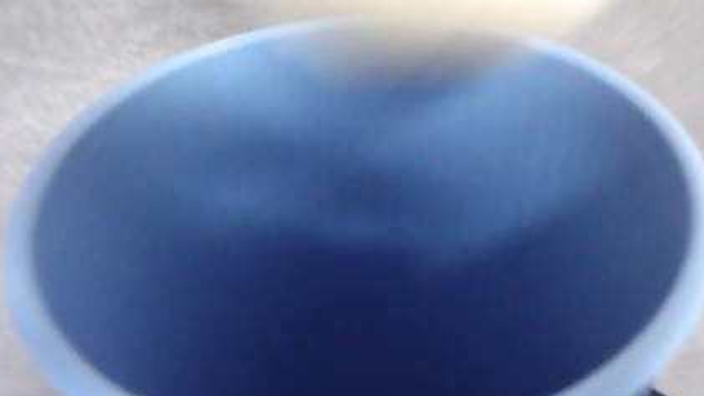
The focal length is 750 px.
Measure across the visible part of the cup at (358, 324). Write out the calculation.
True span ≈ 6.4 cm
Edge pixels: (17, 324), (693, 324)
Span in pixels = 693 − 17 = 676 px
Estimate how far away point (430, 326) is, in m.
0.143
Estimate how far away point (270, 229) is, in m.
0.129
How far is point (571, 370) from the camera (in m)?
0.119
